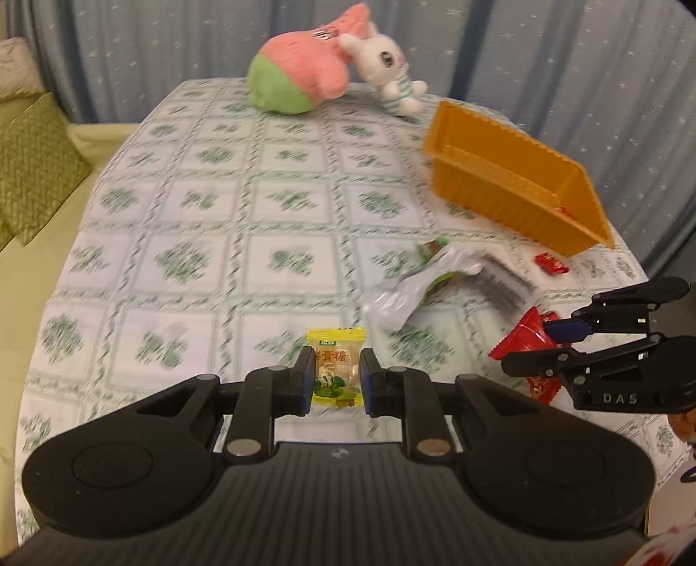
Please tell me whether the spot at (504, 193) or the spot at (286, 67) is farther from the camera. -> spot at (286, 67)
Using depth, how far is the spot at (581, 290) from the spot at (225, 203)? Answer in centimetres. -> 43
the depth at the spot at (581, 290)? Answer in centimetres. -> 32
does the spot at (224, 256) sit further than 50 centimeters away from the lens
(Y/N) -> N
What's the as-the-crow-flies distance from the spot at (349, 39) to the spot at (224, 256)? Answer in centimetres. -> 40
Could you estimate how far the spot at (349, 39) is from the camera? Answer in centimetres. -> 42
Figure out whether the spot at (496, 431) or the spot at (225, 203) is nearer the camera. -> spot at (496, 431)
